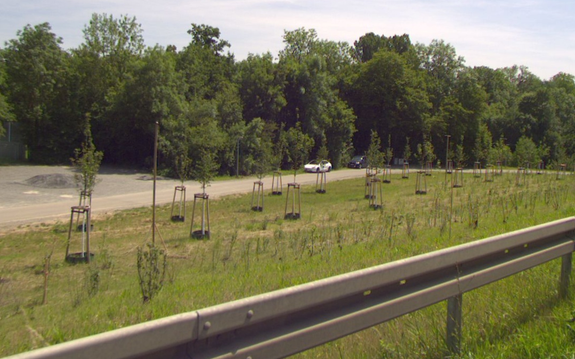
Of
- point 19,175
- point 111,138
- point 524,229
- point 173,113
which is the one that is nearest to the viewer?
point 524,229

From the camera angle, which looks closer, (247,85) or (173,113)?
(173,113)

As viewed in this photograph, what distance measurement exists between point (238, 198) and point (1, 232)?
18.0 m

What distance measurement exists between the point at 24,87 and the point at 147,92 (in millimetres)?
16866

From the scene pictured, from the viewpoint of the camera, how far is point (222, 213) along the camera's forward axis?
32553 millimetres

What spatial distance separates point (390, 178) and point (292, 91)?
15812 millimetres

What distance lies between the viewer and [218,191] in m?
41.8

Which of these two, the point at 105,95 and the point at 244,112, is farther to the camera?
the point at 244,112

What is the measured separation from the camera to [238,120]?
56.8 metres

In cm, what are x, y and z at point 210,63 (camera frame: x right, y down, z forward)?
(-1141, -1661, 7706)

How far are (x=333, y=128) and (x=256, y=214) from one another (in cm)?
4097

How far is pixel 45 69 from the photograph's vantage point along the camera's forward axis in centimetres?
5579

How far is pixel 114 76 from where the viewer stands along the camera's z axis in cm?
6844

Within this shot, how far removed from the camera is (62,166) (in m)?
56.4

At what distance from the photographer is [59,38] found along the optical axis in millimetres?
59083

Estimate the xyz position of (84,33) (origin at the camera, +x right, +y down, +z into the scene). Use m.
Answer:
(-24.68, -17.02, 61.68)

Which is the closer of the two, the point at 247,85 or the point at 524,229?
the point at 524,229

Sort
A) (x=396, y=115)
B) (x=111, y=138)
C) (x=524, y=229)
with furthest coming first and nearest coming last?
(x=396, y=115), (x=111, y=138), (x=524, y=229)

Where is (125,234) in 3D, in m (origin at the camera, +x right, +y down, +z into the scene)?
(-7.86, 2.54, 25.51)

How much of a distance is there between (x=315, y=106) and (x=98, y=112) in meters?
25.8

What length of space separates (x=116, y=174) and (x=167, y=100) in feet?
33.6

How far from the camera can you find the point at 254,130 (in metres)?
54.1

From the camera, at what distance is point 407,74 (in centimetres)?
7848
